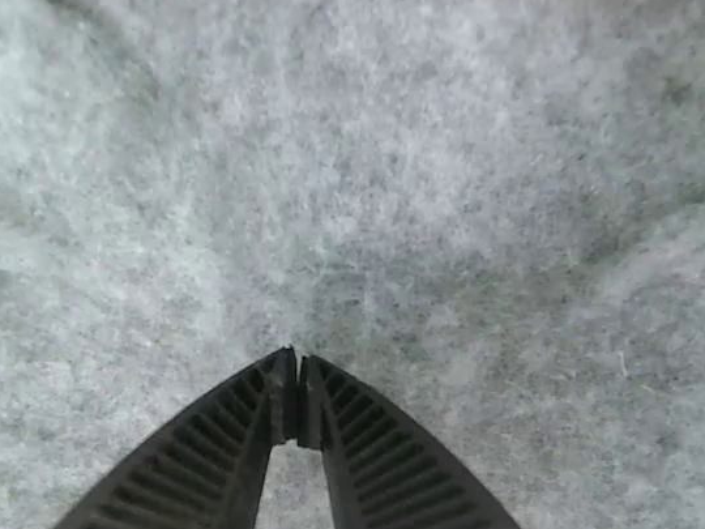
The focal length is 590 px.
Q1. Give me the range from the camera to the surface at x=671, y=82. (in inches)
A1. about 4.6 inches

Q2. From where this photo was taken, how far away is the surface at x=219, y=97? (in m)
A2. about 0.111 metres

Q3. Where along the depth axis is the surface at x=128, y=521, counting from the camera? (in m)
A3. about 0.079 metres

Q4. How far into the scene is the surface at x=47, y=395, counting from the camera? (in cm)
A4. about 12.3 centimetres

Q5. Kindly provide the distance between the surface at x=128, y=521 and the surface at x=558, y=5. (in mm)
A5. about 113 millimetres

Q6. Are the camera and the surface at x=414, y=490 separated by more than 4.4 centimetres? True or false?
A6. true

